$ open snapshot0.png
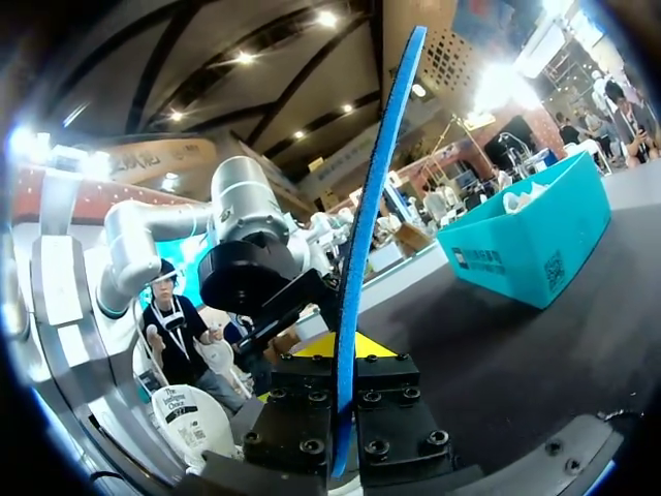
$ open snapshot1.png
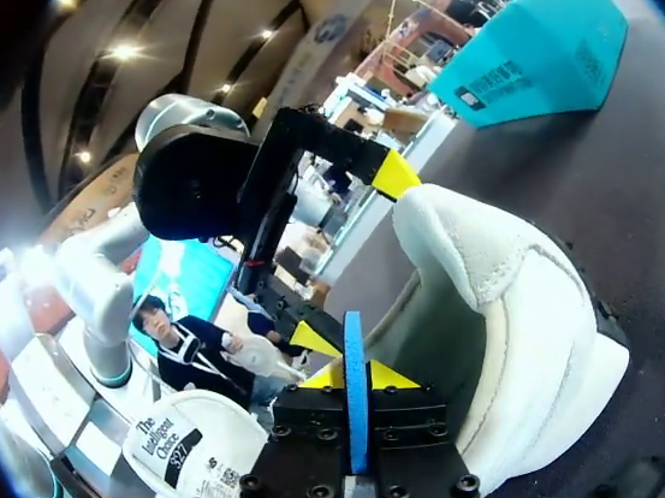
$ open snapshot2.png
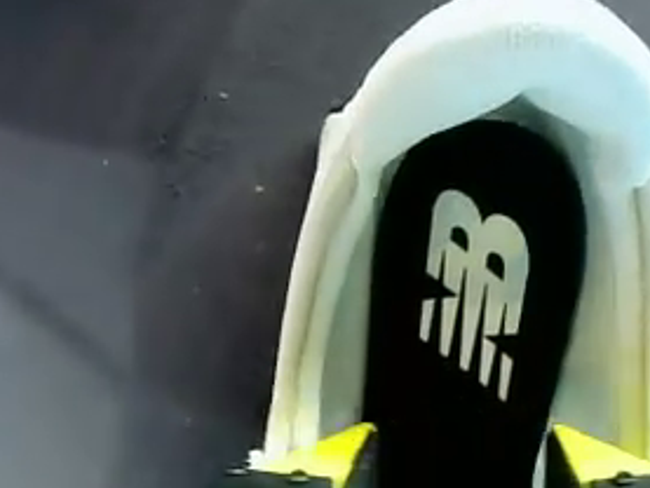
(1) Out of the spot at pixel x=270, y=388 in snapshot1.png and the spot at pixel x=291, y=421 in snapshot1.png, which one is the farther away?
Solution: the spot at pixel x=270, y=388 in snapshot1.png
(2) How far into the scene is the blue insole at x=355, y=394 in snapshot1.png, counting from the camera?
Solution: 7 cm
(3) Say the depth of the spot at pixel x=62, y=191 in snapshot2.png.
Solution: 19 cm
